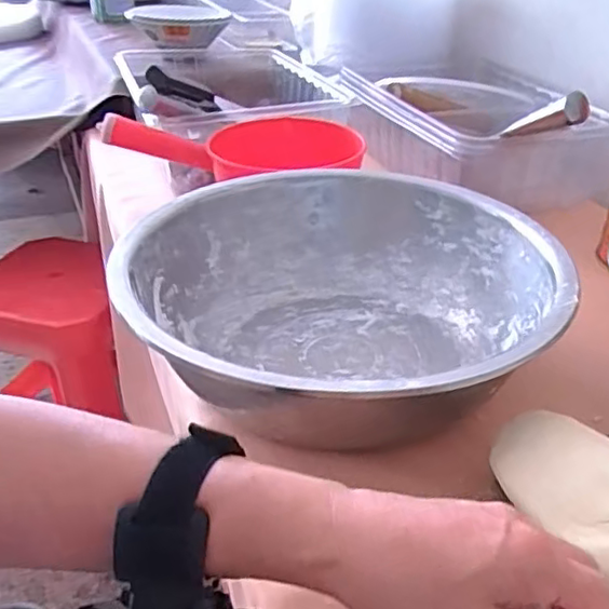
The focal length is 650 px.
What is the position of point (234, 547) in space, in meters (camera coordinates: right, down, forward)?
(-0.026, 0.094, 0.256)

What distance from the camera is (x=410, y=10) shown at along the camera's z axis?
1.037 meters

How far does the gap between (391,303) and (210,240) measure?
0.184 m

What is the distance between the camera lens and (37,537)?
0.887 feet

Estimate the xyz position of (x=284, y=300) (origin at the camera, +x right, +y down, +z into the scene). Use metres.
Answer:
(-0.018, -0.004, 0.639)

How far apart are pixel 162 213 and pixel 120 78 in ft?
2.172

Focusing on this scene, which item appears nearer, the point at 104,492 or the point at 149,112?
the point at 104,492

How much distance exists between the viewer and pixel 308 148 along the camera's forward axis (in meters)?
0.815

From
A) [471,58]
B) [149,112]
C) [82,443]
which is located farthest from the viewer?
[471,58]

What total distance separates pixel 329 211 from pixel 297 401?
29.5cm

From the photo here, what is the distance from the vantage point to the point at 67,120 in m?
1.131

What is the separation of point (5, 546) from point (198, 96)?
2.093 ft

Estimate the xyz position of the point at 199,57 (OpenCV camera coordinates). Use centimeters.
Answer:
(-17.7, -42.1, 112.2)

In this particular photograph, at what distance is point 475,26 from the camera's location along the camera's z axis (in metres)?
1.049

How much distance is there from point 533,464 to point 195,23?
102.9 centimetres

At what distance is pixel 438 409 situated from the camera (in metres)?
0.429

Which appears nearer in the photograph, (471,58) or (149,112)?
(149,112)

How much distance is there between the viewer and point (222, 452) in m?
0.277

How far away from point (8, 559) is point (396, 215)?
0.464 m

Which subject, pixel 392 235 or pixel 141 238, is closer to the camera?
pixel 141 238

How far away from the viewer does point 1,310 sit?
108.7 cm

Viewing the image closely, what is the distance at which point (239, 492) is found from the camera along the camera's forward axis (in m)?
0.262

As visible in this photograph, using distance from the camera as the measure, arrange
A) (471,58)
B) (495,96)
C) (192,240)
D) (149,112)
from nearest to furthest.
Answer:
(192,240) → (149,112) → (495,96) → (471,58)
